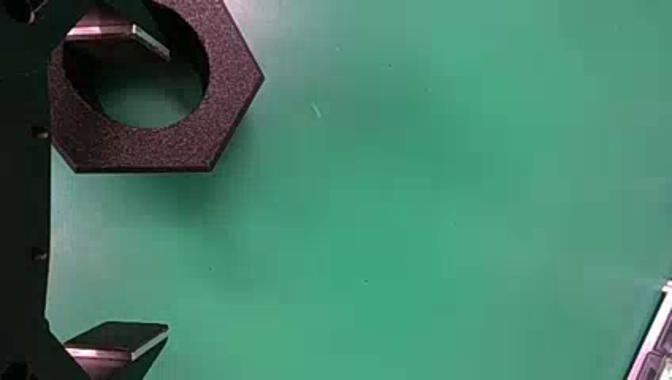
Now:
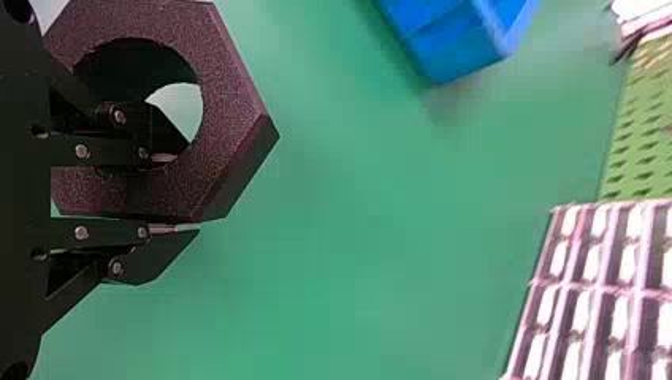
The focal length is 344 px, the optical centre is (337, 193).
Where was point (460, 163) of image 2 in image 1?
[651, 28]
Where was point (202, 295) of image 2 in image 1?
[388, 174]
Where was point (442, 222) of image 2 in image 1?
[623, 104]
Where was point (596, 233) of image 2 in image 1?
out of view
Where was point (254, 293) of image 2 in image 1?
[434, 175]
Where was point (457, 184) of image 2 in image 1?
[644, 56]
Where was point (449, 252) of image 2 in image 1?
[626, 140]
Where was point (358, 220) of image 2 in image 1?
[534, 99]
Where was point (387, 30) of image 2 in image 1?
out of view
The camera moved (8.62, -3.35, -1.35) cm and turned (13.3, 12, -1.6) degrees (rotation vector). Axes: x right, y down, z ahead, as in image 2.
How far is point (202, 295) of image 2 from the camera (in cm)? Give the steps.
Same point in image 1: (388, 174)
Lens distortion: small
Corrected for the turn = (388, 174) rotated by (-13.3, -12, 1.6) degrees = (315, 255)
Parallax in x = 315 − 202 = 113 px
Pixels from centre = 315 − 337 = -22 px
Depth = (focal length × move right − pixels from centre × move ahead) ÷ parallax = (344 × 8.62 − (-22) × (-1.35)) ÷ 113 = (2965.28 − 29.7) ÷ 113 = 2935.58 ÷ 113 = 26.0 cm
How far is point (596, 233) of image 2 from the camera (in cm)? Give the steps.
Same point in image 1: out of view, so can't triangulate
Estimated depth ≈ 52.6 cm
